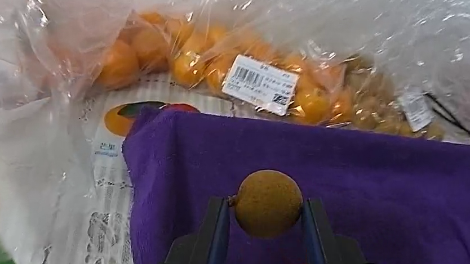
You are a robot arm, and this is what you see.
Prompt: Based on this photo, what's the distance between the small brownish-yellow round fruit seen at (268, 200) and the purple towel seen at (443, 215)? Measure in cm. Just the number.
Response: 21

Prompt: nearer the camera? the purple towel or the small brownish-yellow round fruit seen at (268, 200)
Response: small brownish-yellow round fruit

